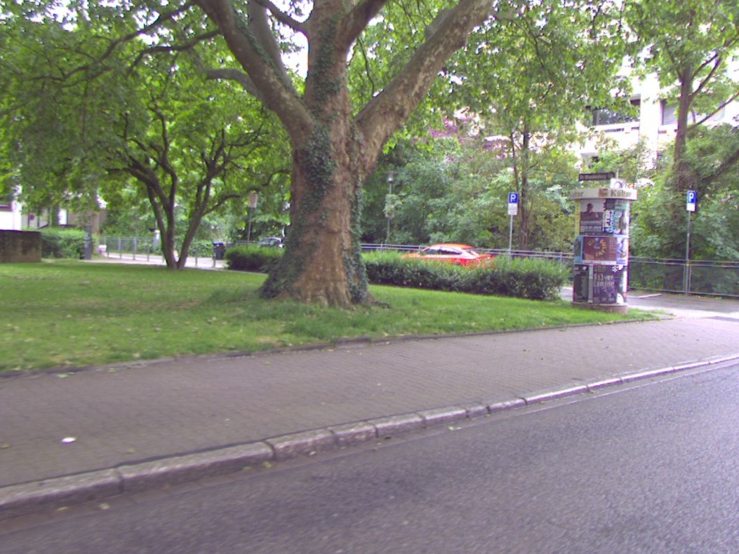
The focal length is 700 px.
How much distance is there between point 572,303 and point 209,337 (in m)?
10.3

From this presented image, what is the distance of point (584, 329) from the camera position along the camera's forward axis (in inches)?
509

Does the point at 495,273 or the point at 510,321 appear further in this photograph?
the point at 495,273

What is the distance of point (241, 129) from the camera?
1012 inches

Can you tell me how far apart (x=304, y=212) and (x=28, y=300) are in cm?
517

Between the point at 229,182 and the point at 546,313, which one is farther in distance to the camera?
the point at 229,182

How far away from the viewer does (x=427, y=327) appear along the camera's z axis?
11.1m

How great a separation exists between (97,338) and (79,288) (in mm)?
7122

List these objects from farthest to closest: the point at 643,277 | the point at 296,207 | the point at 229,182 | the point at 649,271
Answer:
the point at 229,182, the point at 643,277, the point at 649,271, the point at 296,207

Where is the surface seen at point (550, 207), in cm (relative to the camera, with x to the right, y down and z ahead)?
(857, -317, 3358)

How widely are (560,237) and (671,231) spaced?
5.81 meters

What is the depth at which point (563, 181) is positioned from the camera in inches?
1513

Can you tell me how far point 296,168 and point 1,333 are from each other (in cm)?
547

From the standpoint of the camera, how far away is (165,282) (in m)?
18.2

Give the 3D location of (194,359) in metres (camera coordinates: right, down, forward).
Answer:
(-2.04, 0.92, 8.01)

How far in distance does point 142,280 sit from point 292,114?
905 cm

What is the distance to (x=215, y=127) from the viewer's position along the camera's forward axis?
1012 inches

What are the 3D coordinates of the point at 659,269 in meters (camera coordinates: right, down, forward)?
(10.35, -0.27, 25.59)

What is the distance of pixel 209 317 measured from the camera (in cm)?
1027

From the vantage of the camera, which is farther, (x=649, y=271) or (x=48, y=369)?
(x=649, y=271)

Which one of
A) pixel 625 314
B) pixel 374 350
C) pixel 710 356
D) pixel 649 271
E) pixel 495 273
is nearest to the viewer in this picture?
pixel 374 350

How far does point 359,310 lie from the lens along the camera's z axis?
11.6 metres

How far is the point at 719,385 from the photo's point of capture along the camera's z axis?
343 inches
